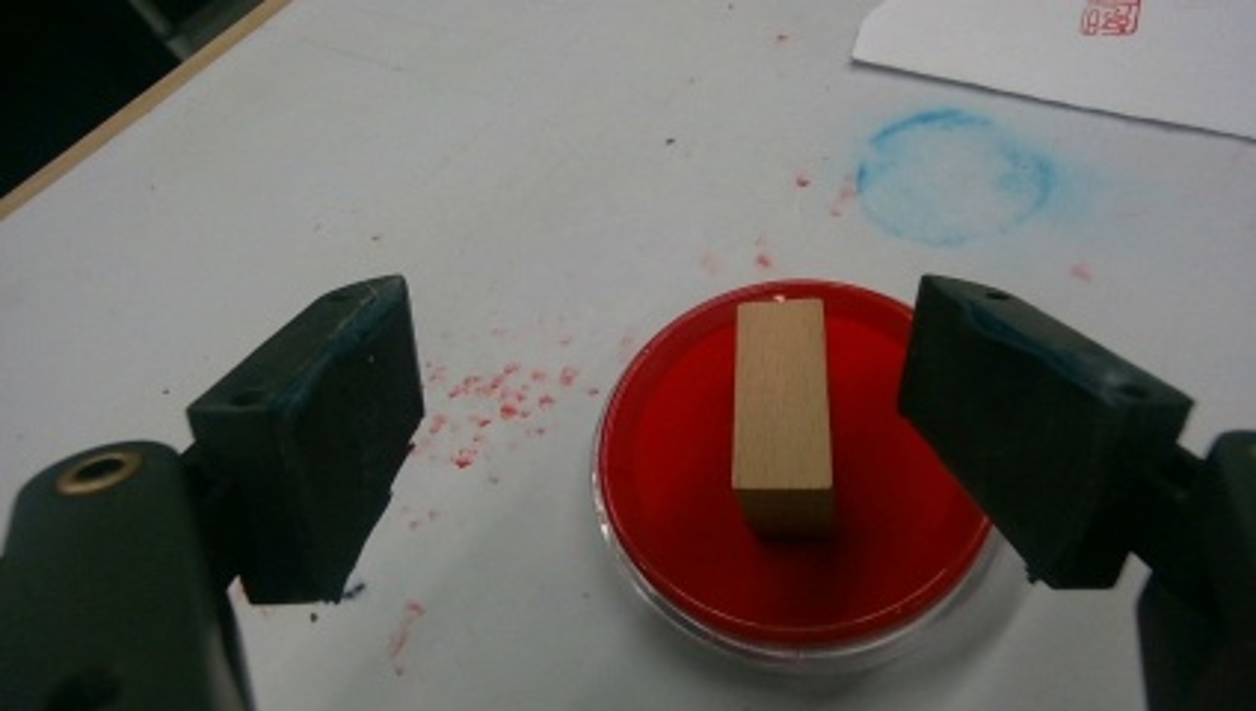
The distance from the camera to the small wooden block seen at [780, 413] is 4.1 inches.
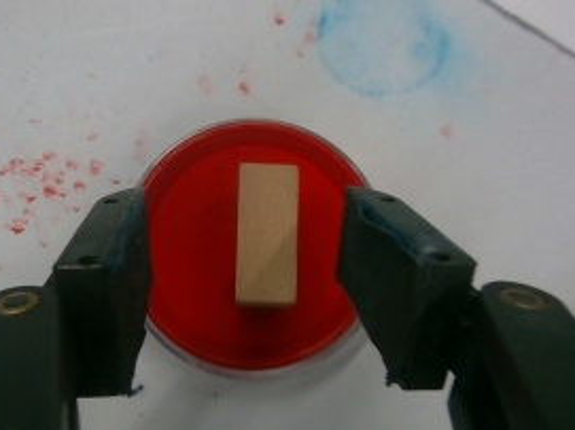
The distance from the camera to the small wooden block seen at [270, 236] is 4.3 inches.
